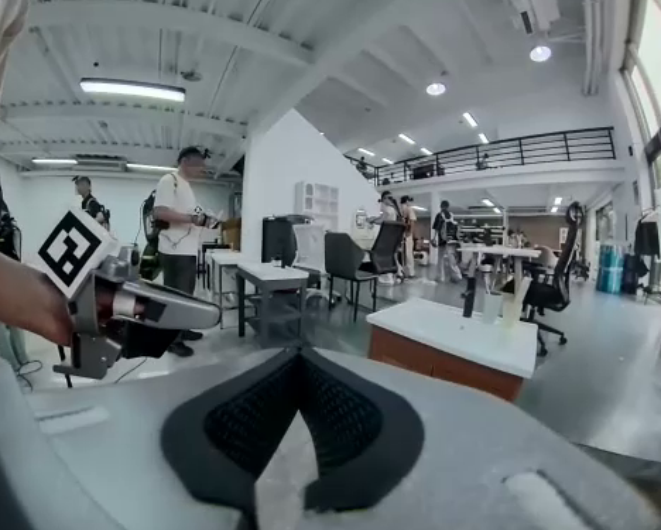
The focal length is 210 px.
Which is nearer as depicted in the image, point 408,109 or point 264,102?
point 264,102

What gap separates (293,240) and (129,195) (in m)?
4.274

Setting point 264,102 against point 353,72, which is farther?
point 353,72

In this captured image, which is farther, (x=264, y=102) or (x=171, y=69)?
(x=264, y=102)

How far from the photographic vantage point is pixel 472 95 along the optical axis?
172.59 inches

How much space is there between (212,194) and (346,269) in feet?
14.156

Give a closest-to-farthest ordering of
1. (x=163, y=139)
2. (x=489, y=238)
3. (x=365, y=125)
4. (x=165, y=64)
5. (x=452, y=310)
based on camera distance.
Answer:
(x=452, y=310)
(x=165, y=64)
(x=163, y=139)
(x=489, y=238)
(x=365, y=125)

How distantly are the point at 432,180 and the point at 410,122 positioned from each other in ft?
6.565

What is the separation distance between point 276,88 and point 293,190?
79.66 inches

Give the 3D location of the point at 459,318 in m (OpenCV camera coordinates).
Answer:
(0.556, 0.234, 0.862)

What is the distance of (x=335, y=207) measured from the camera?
4609 mm

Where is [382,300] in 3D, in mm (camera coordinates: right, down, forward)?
(644, 441, 2664)

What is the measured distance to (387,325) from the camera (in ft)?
2.632

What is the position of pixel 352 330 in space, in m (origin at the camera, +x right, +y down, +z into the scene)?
(0.198, 0.571, 1.866)

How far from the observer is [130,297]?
149 mm

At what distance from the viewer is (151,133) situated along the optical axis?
101.47 inches

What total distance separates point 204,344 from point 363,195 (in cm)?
478.4

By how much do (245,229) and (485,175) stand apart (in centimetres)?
601.2

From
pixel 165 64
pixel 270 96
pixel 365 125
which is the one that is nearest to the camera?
pixel 165 64

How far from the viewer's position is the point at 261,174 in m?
2.967

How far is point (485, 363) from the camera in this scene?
21.21 inches

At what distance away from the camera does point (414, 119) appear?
5649mm

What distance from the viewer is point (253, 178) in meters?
2.864
